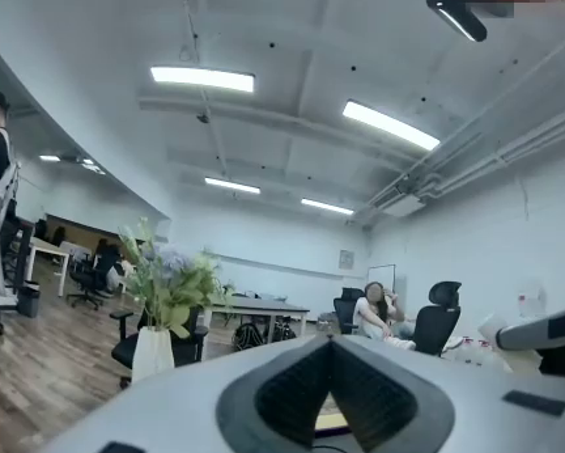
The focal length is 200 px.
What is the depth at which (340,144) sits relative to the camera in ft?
9.766

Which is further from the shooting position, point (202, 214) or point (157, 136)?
point (202, 214)

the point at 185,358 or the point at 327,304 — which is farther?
the point at 327,304

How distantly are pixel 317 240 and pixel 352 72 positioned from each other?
159.33 inches

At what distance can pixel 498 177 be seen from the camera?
1754mm

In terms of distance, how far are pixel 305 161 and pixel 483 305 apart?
3.899 metres

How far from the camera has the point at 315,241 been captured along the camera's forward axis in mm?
5351

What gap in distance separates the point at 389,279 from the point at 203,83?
4436mm

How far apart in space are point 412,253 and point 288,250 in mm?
3078

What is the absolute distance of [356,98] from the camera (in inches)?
95.14

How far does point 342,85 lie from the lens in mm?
2300

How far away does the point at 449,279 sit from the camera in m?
2.319

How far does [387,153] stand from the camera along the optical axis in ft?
9.872

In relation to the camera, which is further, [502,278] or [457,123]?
[457,123]

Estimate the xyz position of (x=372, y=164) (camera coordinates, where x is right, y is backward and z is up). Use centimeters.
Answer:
(168.2, -346.8, 123.8)

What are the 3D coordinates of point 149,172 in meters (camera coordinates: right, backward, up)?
(-2.816, -3.899, 1.149)

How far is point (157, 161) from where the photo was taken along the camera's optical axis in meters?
4.091

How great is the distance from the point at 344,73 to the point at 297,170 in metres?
2.294

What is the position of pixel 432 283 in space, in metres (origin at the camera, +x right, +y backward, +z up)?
(2.525, -2.655, -0.966)

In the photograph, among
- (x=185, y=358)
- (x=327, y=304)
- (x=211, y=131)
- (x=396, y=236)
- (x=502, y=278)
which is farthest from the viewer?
(x=327, y=304)

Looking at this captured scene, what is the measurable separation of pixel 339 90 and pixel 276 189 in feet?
9.512

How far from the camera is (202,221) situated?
523.0 centimetres

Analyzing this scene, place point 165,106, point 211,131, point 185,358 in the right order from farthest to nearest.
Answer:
1. point 211,131
2. point 165,106
3. point 185,358
